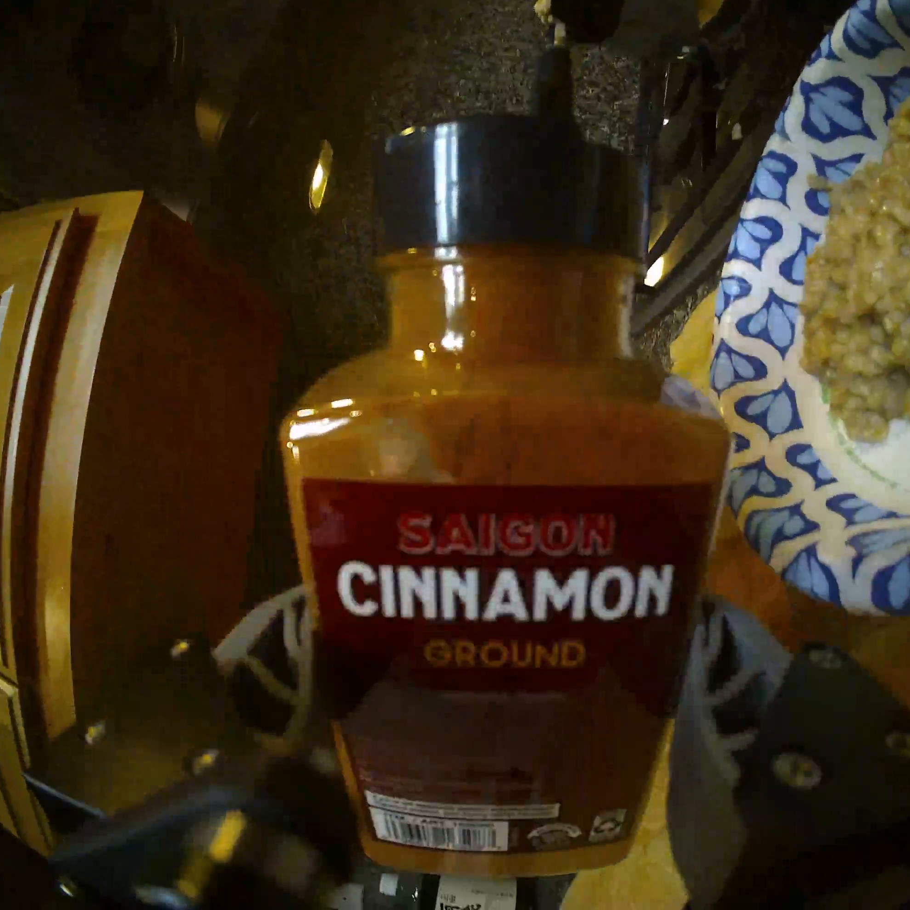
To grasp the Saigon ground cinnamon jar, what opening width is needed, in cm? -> About 7.3 centimeters.
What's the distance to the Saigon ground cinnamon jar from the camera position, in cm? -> 6.8 centimeters or so.
